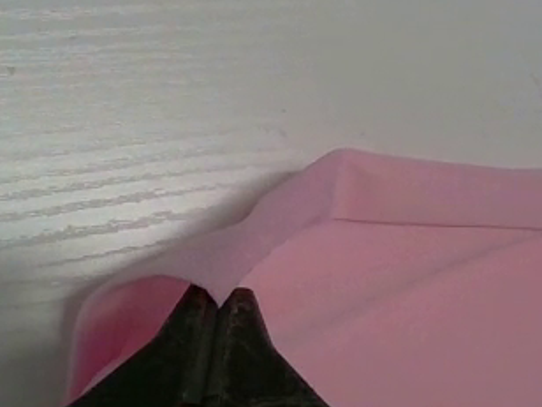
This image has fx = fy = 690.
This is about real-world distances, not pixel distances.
Distance, the spot at pixel (x=336, y=307) to the spot at pixel (x=7, y=198)? roughly 9.9 centimetres
If you measured from the camera, would the spot at pixel (x=95, y=37) or the spot at pixel (x=493, y=212) be closer? the spot at pixel (x=95, y=37)
Which one is farther, camera-wise: the spot at pixel (x=7, y=198) or the spot at pixel (x=514, y=355)? the spot at pixel (x=514, y=355)
Find the distance between the spot at pixel (x=336, y=307) and the camera. roughly 20.8 centimetres
The spot at pixel (x=539, y=314) is it farther from camera than the spot at pixel (x=180, y=36)? Yes or no? yes
